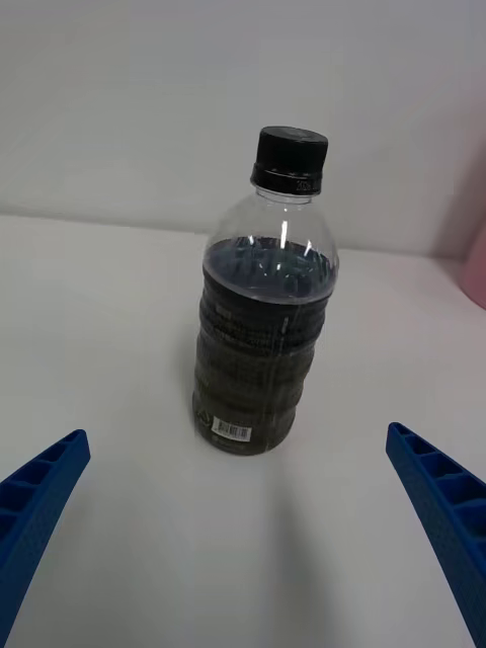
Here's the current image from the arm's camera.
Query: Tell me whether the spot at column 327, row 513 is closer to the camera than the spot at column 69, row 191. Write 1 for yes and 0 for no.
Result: 1
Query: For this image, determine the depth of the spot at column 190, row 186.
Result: 0.471 m
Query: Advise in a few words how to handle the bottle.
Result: Keep upright, don't squeeze hard
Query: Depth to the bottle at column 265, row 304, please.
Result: 0.180 m
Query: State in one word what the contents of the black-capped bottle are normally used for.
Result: Drinking
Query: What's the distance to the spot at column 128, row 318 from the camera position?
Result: 0.345 m
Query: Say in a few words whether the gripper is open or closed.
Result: It is open
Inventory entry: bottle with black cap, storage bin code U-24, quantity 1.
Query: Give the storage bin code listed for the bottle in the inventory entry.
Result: U-24
